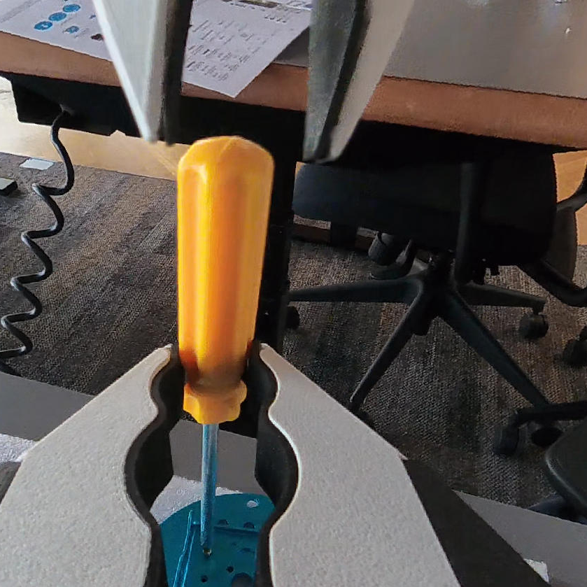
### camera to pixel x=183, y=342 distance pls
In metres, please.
0.128

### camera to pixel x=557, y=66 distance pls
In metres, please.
0.510

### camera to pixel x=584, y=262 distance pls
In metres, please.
1.768

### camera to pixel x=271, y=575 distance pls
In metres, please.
0.069

